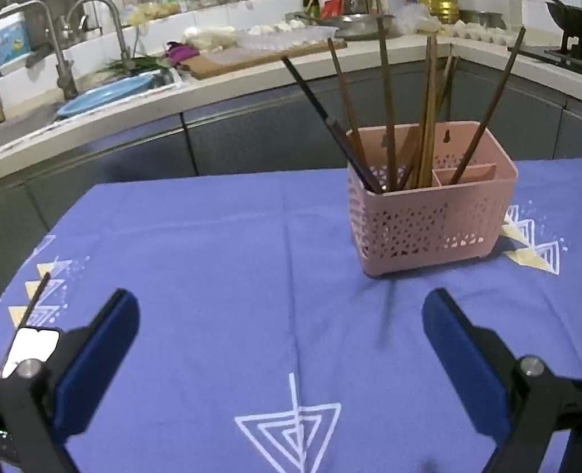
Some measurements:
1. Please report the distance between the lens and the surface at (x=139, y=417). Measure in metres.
Depth: 0.251 m.
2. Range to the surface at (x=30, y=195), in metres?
Its depth is about 0.604 m.
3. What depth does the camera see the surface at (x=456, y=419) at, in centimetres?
22.8 cm, roughly.
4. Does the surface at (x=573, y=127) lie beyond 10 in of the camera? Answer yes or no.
yes
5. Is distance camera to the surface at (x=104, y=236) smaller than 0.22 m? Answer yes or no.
no
